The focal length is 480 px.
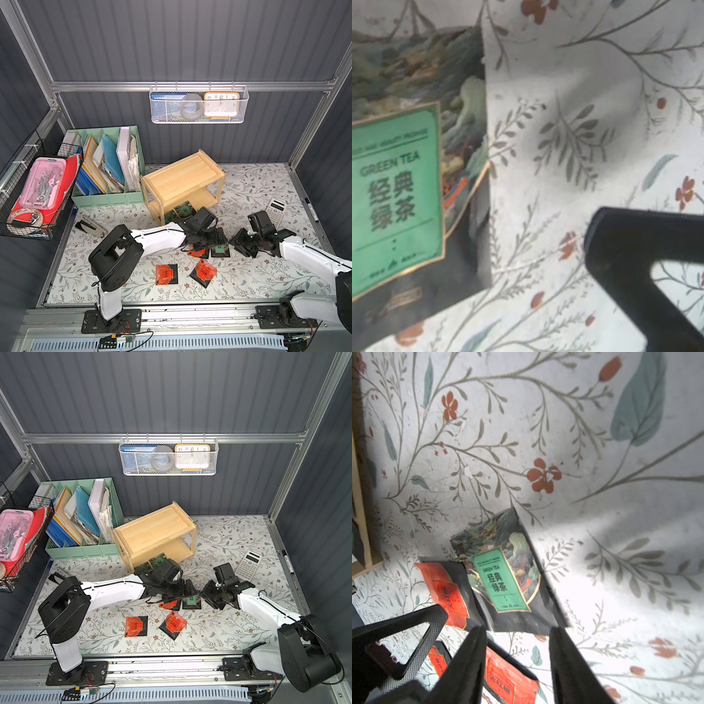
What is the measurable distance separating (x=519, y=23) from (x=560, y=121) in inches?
1.76

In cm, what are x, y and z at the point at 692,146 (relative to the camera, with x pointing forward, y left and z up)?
(28.0, -8.4, 1.8)

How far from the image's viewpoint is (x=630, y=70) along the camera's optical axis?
0.714 ft

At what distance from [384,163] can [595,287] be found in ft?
0.46

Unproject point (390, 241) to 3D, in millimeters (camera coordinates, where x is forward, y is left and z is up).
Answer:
(150, 43, -19)

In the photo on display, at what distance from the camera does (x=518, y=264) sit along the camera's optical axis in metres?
0.20

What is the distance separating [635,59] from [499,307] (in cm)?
11.3

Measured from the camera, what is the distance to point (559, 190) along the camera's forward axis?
0.21 metres

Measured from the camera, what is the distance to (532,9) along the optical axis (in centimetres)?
16.4

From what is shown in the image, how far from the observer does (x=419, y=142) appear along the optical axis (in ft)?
0.48

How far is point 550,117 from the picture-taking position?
0.19 metres

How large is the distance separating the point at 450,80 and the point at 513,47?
0.03 metres

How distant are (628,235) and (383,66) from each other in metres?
0.08

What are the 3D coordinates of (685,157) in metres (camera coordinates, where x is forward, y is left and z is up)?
(0.278, -0.079, 0.012)

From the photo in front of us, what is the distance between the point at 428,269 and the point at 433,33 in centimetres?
7.3

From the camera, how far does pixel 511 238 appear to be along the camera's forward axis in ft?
0.64

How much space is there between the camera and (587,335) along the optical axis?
25.8 cm

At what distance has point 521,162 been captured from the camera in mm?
185
